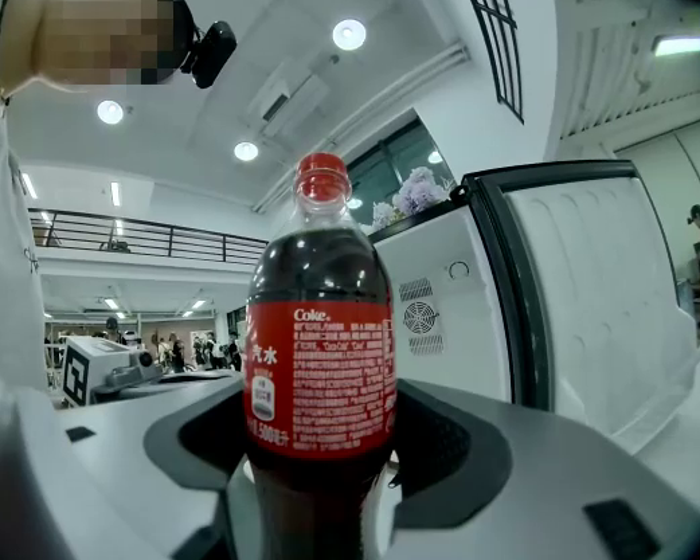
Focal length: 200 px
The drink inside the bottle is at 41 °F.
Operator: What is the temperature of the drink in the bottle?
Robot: The drink is at 41 °F.
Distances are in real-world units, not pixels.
Operator: Say how far pixel (196, 246) is from pixel (427, 128).
Robot: 4.74 metres.
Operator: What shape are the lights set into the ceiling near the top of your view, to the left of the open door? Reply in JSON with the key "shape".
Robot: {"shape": "round"}
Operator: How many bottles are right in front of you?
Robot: Just one
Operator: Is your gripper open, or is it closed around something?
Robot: My gripper is closed around a bottle.
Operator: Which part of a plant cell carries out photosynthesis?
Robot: The chloroplast
